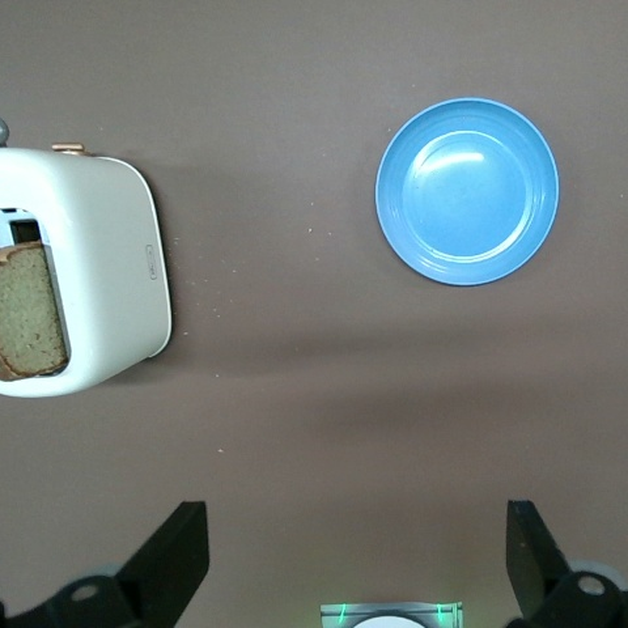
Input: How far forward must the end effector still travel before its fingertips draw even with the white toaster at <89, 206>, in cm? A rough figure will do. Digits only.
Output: 31
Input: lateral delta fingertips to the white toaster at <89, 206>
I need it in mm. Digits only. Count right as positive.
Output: -264
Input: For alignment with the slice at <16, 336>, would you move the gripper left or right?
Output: left
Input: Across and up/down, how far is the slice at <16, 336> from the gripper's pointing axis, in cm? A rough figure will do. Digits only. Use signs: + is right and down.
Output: (-29, -3)
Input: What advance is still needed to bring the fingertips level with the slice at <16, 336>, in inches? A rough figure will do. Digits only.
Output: 10
